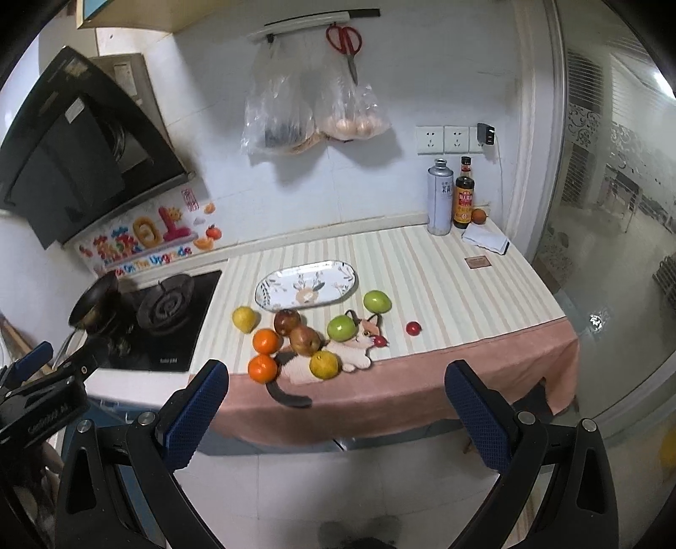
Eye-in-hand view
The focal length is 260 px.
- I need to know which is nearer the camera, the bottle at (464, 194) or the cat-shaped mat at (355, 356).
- For the bottle at (464, 194) versus the cat-shaped mat at (355, 356), closer to the camera is the cat-shaped mat.
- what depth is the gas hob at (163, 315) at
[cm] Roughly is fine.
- Looking through the camera, the gas hob at (163, 315) is about 73 cm away.
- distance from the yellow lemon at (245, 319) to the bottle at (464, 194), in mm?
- A straight line from the yellow lemon at (245, 319) to the bottle at (464, 194) would be 746 mm long.
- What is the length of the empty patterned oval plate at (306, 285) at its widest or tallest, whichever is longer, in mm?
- Based on the photo, the length of the empty patterned oval plate at (306, 285) is estimated at 294 mm.
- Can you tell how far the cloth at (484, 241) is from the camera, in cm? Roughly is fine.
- Seen from the camera, the cloth at (484, 241) lies at a depth of 73 cm.
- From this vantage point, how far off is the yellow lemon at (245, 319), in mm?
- In this image, the depth of the yellow lemon at (245, 319) is roughly 627 mm.
